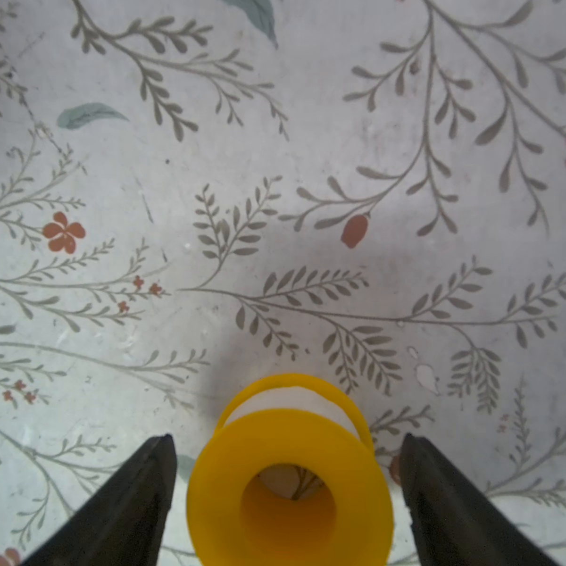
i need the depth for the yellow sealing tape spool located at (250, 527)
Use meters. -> about 0.088m
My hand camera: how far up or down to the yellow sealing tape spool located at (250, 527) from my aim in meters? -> down by 0.010m
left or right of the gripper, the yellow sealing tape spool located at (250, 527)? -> left
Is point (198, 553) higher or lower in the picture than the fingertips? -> lower
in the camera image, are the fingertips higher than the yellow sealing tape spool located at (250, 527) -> yes
